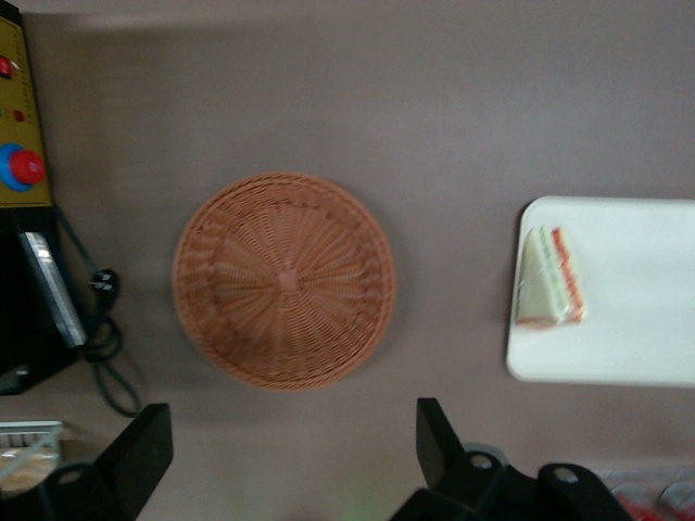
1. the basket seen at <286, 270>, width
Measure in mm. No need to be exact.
292
